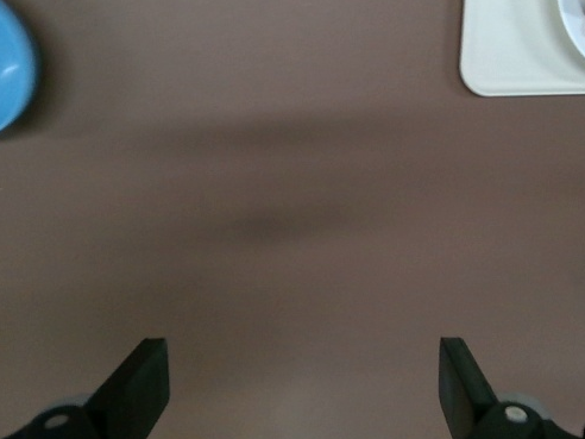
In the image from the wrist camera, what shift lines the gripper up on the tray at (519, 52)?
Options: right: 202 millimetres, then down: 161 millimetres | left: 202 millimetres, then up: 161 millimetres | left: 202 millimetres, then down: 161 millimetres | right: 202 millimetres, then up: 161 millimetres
right: 202 millimetres, then up: 161 millimetres
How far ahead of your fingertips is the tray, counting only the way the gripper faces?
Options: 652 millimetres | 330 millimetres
330 millimetres
